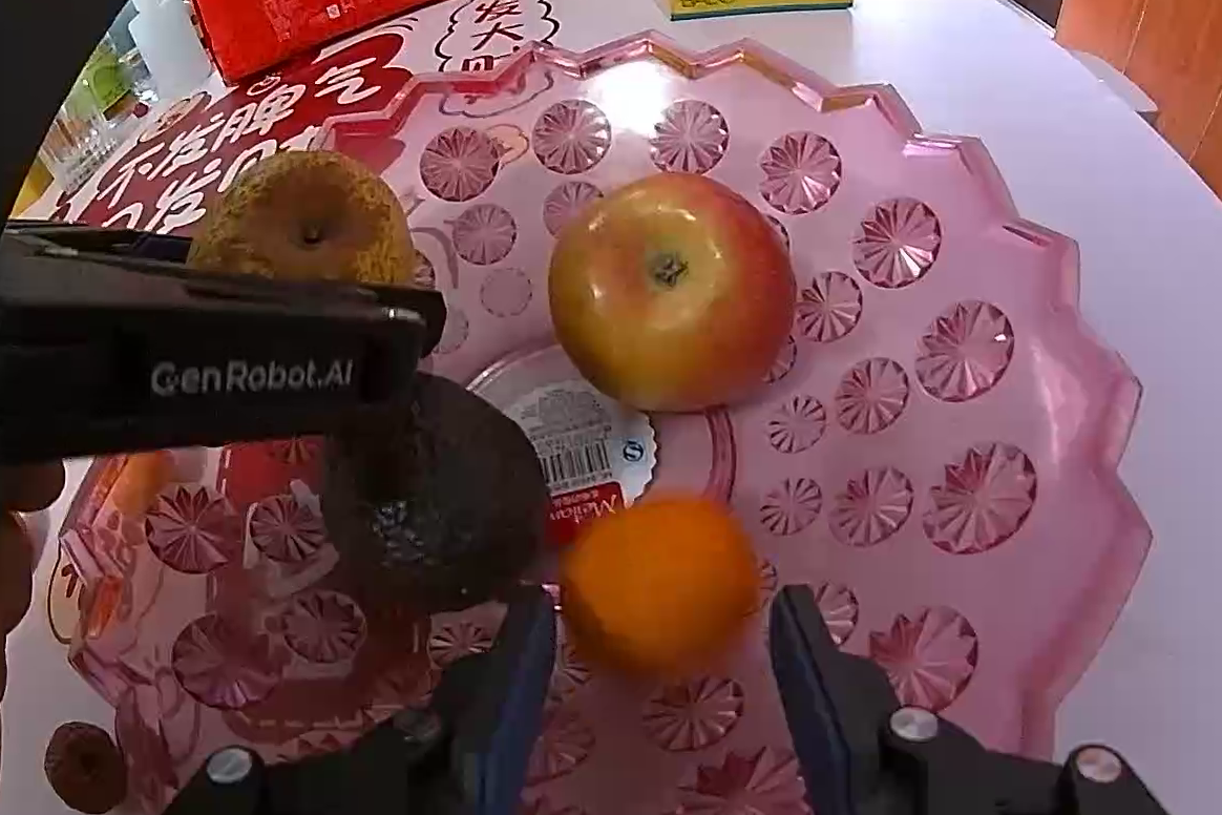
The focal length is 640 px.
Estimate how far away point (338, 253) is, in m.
0.136
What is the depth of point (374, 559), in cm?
13.4
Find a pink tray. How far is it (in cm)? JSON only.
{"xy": [924, 453], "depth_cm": 15.2}
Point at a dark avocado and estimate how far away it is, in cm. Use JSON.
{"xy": [435, 490], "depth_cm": 13.2}
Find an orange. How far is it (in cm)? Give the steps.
Position in the image: (661, 581)
Edges: (561, 586), (758, 586)
Size in the image = 758 - 561 = 197 px
True size ≈ 3.6 cm
Distance = focal length · true size / size in the image = 640 · 3.6 / 197 = 11.7 cm
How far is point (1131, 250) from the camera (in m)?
0.234
